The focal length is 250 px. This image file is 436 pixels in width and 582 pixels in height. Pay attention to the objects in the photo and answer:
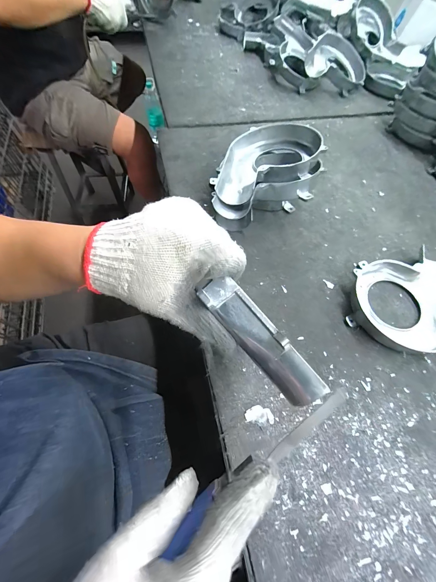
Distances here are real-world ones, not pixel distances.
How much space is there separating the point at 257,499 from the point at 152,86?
1806 mm

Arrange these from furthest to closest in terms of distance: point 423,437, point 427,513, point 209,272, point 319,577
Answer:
1. point 423,437
2. point 427,513
3. point 319,577
4. point 209,272

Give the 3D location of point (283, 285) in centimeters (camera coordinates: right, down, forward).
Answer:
(10.1, -0.9, 38.3)

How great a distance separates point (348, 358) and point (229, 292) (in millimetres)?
230

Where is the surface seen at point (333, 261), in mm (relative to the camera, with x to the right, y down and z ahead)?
(190, -48, 408)

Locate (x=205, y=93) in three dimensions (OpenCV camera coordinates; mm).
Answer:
(-32, -493, 622)

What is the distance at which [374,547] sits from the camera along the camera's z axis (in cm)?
24.7

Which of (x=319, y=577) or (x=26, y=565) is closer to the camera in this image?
(x=26, y=565)

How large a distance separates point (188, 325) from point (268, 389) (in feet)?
0.543

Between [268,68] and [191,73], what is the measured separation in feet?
0.746

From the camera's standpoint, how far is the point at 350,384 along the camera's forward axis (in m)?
0.319

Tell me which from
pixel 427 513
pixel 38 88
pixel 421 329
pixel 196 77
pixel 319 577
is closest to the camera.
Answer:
pixel 319 577

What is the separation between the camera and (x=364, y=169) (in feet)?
1.736

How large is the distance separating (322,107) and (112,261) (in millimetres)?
712

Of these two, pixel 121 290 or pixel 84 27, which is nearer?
pixel 121 290

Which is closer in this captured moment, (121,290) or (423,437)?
(121,290)

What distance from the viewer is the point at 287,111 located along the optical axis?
0.601m

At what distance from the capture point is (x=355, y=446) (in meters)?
0.288

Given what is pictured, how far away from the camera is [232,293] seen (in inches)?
7.94

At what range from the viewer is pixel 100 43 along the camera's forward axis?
90.5 cm

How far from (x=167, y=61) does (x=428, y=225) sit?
780mm

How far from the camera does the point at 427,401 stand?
316mm

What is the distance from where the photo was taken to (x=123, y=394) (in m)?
0.386
